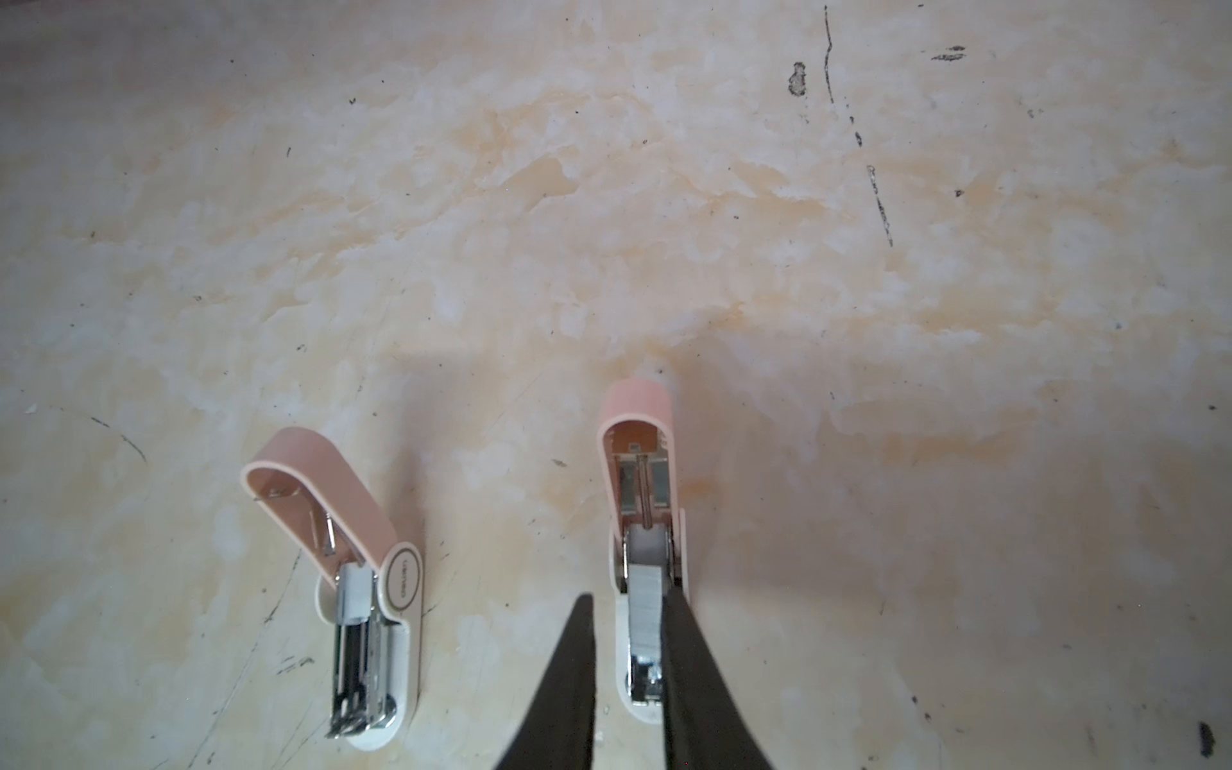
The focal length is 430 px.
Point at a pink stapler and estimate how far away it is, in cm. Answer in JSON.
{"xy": [301, 482], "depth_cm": 13.4}
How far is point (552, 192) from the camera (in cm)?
22.8
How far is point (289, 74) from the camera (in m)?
0.28
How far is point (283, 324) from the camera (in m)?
0.23
